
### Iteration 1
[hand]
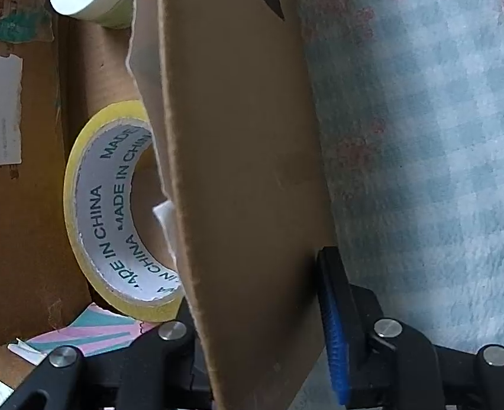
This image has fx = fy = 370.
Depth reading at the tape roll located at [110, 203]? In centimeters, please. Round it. 57
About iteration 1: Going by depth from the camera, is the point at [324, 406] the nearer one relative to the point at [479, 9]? No.

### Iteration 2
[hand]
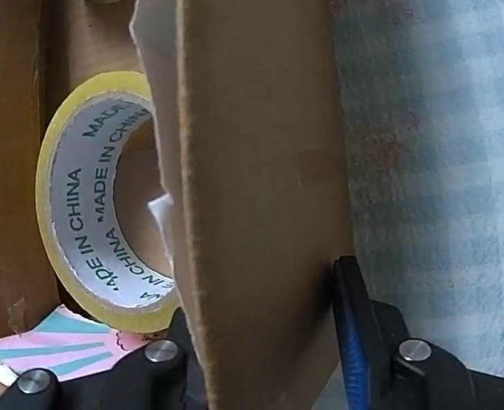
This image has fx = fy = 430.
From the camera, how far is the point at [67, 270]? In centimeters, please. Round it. 51

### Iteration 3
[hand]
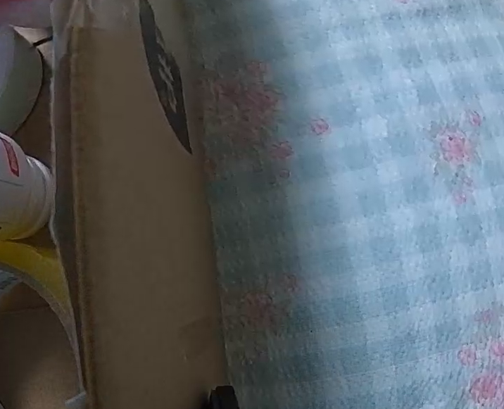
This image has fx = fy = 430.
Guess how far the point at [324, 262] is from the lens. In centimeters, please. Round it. 48
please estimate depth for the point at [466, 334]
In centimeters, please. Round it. 44
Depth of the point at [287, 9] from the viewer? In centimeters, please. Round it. 55
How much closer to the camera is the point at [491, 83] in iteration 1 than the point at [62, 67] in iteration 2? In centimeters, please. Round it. 29
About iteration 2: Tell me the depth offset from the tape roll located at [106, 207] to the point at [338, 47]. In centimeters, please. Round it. -13
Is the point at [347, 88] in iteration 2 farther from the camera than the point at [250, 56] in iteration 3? No.
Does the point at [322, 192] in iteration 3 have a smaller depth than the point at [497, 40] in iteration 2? No.
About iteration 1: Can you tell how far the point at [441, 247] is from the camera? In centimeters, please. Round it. 41
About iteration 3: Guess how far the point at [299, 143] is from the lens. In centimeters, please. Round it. 51
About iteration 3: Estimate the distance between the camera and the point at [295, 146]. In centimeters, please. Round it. 51
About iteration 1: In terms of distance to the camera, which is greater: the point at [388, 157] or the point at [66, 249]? point at [66, 249]
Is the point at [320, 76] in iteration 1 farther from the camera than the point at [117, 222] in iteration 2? No.
